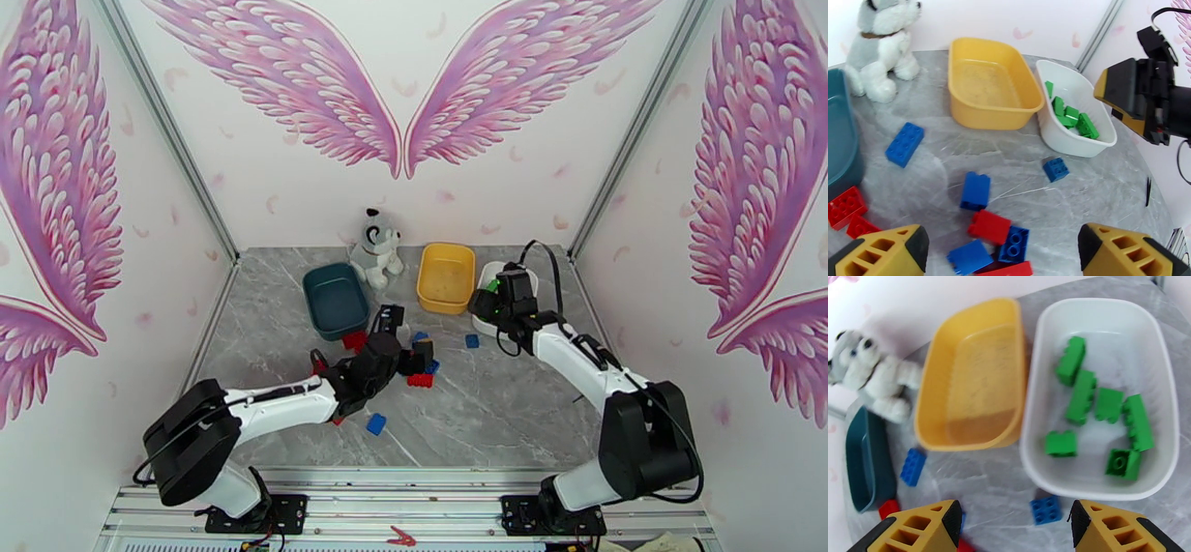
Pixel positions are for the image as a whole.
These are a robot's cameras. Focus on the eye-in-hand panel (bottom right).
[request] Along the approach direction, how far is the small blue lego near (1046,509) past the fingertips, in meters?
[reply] Something like 0.069 m.
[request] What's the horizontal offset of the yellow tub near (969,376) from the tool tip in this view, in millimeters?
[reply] 79 mm left, approximately.
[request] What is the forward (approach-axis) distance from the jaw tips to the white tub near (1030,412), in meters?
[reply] Close to 0.114 m.
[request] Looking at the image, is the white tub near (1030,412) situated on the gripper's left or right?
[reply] From what I can see, right.
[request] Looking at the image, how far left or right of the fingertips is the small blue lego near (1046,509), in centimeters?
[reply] About 3.4 cm right, I think.
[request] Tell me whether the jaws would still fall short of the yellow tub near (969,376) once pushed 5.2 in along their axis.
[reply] Yes
